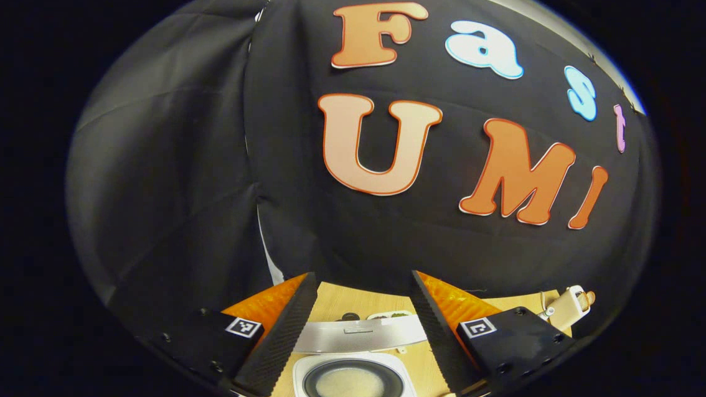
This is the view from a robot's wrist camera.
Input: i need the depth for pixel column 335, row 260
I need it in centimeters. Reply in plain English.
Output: Its depth is about 83.3 cm.
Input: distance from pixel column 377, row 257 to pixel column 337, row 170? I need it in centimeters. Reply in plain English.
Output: 39.7 cm
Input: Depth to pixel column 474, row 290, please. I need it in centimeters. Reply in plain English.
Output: That's 66.0 cm.
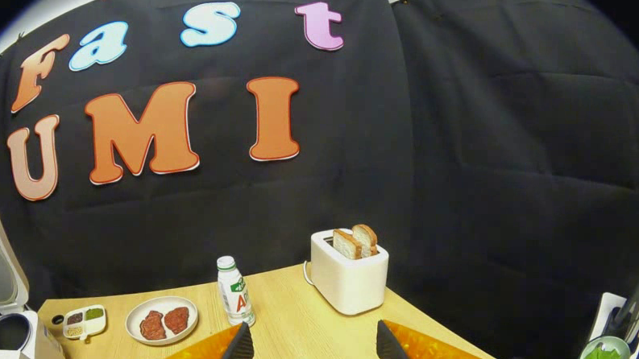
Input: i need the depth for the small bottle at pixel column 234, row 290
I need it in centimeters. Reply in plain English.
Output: Its depth is about 46.5 cm.
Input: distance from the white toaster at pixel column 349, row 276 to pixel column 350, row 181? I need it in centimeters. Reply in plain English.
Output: 50.1 cm
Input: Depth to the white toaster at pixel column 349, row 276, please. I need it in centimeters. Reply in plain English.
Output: That's 48.7 cm.
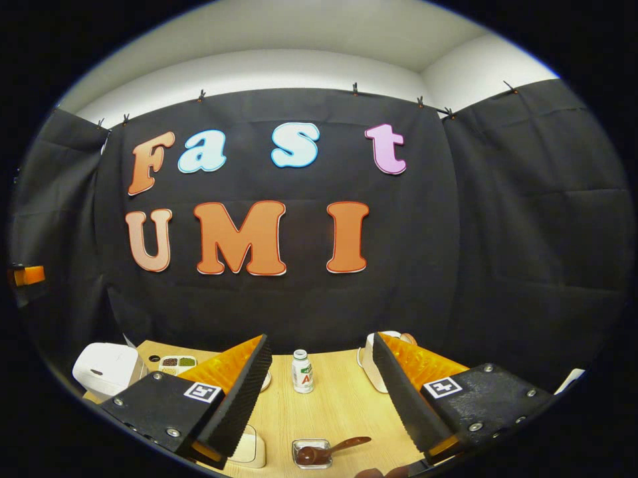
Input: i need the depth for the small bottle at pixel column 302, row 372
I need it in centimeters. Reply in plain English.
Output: Its depth is about 48.2 cm.
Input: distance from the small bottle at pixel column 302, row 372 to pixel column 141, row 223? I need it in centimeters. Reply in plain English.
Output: 96.1 cm
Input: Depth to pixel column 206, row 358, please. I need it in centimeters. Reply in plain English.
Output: That's 65.6 cm.
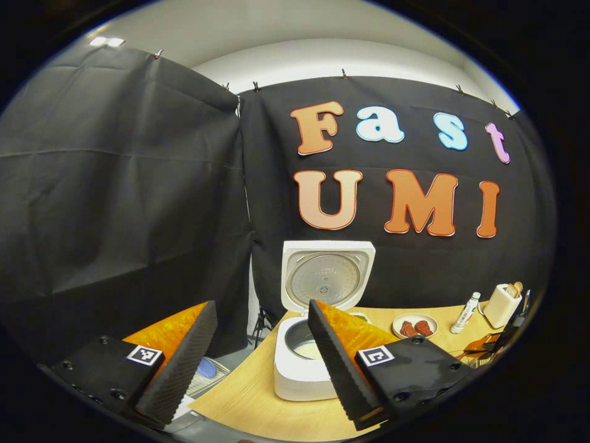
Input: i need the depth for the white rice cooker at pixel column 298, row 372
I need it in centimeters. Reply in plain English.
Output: Its depth is about 28.7 cm.
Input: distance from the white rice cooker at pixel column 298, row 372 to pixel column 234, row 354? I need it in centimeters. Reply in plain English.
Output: 121.6 cm
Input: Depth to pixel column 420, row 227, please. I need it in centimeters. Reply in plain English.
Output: That's 79.1 cm.
